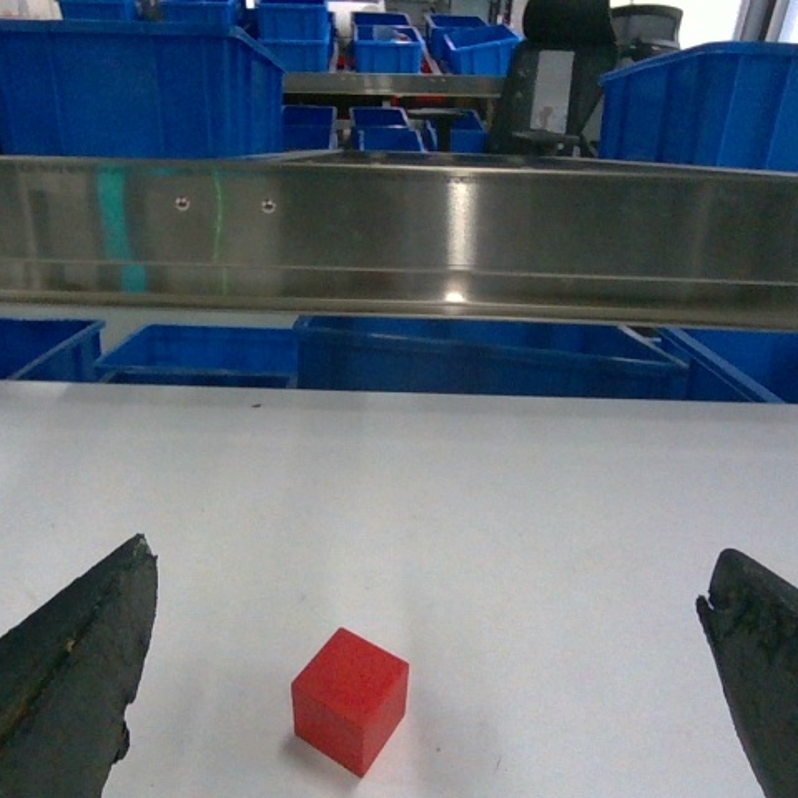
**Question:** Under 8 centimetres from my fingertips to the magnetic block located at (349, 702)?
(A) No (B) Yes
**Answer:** A

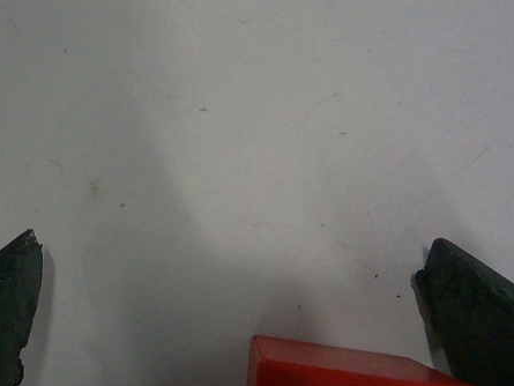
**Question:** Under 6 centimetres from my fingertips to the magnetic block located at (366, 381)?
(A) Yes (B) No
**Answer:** A

